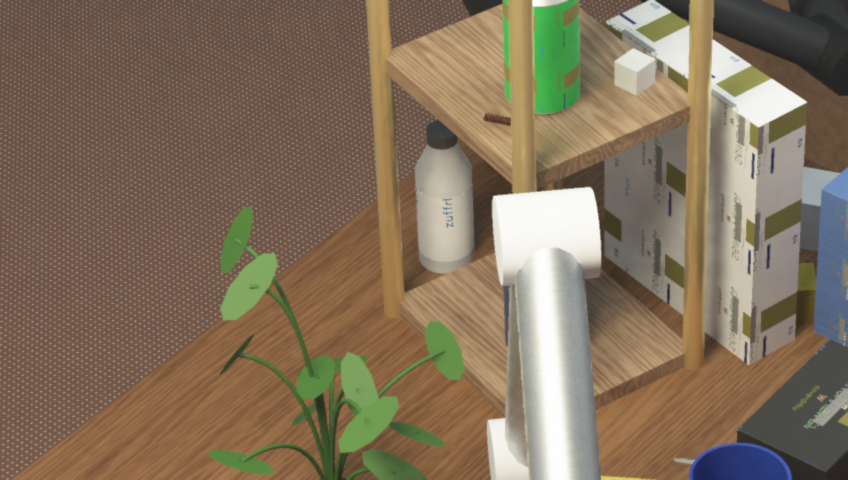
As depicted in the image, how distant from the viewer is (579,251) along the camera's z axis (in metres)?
2.21

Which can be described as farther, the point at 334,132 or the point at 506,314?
the point at 334,132

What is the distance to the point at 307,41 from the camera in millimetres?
4757

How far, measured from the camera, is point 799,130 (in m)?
2.73

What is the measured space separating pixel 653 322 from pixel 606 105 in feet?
0.96

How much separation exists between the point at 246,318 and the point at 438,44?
360 millimetres

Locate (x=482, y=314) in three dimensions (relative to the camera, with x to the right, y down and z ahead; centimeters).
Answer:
(5.5, 7.1, 290.9)

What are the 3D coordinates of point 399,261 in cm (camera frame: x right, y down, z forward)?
(-2.3, 2.0, 289.6)

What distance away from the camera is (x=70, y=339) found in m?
4.22

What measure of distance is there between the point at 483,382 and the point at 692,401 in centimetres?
19.3

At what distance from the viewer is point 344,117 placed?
460.0 centimetres

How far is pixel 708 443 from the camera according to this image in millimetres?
2784

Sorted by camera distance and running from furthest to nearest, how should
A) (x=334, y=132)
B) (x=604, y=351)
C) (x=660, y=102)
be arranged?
(x=334, y=132)
(x=604, y=351)
(x=660, y=102)

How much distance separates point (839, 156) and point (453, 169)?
0.68 meters

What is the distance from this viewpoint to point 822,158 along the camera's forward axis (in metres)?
3.45

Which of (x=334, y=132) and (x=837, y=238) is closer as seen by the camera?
(x=837, y=238)

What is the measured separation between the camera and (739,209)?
2.77m
